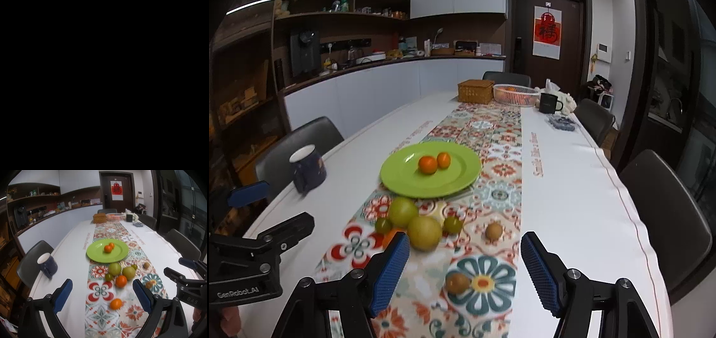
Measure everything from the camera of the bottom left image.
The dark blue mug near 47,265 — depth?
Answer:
28.4 centimeters
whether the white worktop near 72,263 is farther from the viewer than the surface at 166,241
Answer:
No
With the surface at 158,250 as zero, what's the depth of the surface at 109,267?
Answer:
-11.5 centimeters
